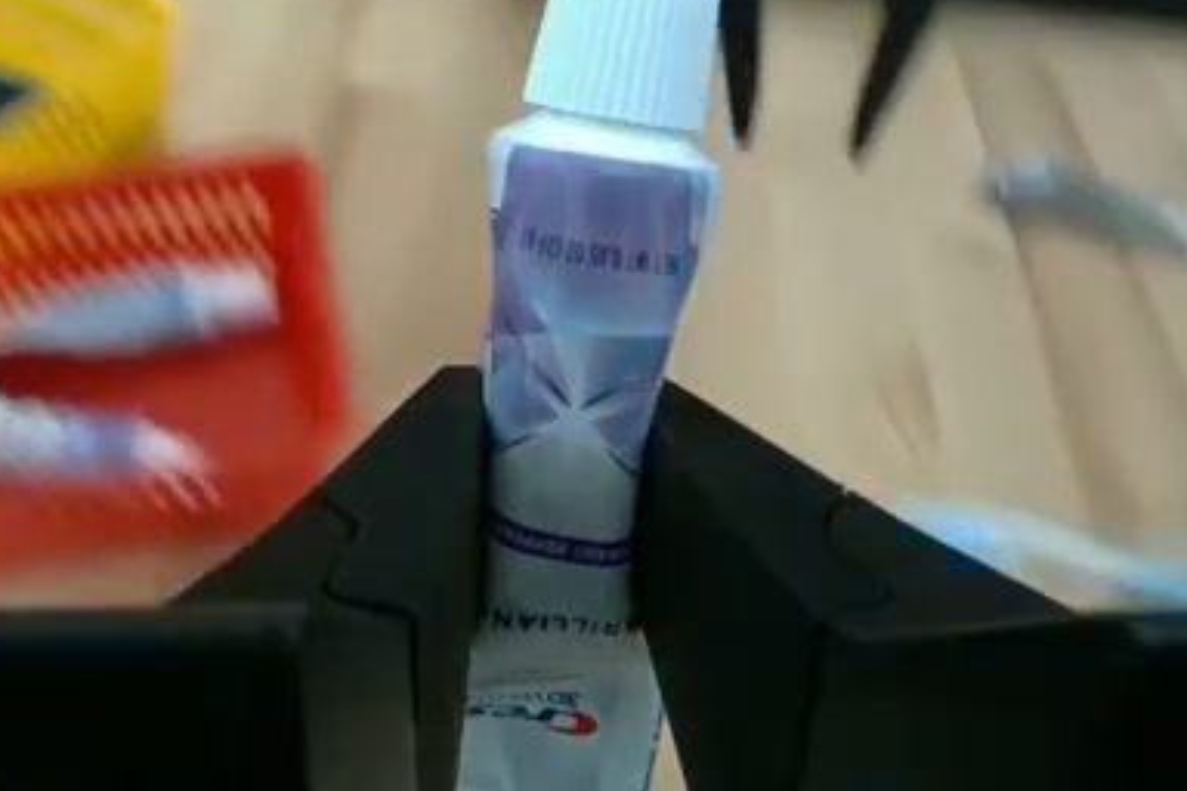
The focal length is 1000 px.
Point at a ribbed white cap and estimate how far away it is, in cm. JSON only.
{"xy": [629, 26], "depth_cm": 8.5}
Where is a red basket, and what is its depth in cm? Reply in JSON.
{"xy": [51, 369], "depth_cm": 32.2}
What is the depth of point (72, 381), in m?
0.320
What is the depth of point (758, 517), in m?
0.071
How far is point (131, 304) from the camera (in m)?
0.320
